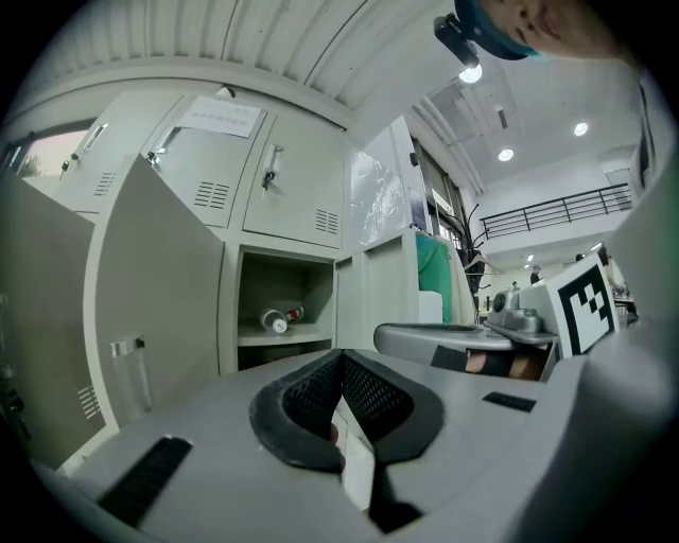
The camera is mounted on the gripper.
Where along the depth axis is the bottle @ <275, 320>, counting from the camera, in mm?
~363 mm.
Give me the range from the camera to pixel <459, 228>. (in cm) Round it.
~340 cm.
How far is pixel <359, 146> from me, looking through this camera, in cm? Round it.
~128 cm.
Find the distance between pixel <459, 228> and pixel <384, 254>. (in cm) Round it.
~438 cm.
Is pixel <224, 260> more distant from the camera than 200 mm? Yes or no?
Yes.
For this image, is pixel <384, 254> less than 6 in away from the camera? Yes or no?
No.
